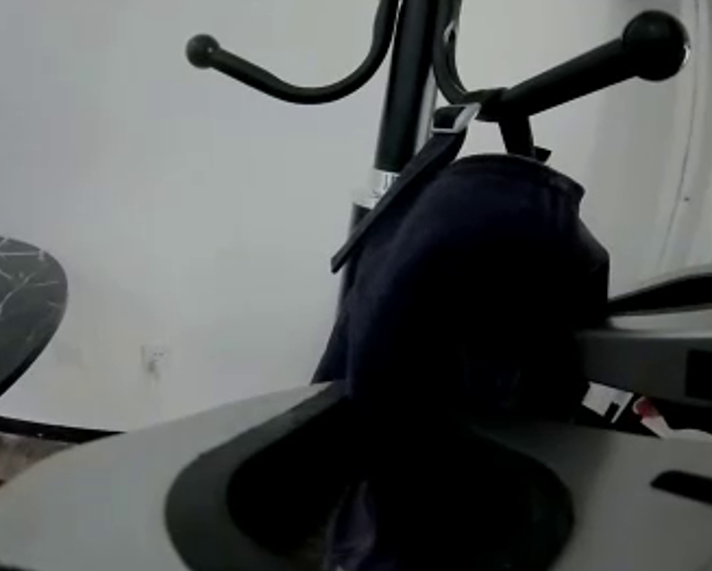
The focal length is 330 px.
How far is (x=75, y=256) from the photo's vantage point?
2.192 ft

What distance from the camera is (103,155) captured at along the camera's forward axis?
1.973 ft

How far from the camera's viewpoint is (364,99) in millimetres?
748

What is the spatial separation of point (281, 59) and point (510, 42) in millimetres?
729

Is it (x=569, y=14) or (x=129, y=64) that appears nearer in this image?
(x=129, y=64)

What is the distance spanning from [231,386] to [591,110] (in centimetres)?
165.7

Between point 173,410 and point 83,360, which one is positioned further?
point 173,410

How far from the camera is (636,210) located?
1184 millimetres

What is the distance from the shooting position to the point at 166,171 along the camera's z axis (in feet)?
2.19

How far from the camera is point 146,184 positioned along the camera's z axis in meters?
0.66

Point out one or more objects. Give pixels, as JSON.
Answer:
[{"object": "bag", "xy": [475, 286]}]

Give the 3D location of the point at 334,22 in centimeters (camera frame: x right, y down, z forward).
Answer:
(-5.4, -63.1, 63.7)

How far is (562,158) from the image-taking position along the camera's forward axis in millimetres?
1062

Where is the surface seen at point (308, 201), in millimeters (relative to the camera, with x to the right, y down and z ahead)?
(-124, -213, 816)

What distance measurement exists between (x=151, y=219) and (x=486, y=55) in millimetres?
1043

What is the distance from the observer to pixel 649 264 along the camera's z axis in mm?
1045

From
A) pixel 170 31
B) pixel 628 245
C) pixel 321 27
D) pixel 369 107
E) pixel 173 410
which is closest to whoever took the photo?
pixel 170 31

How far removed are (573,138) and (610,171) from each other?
0.36m
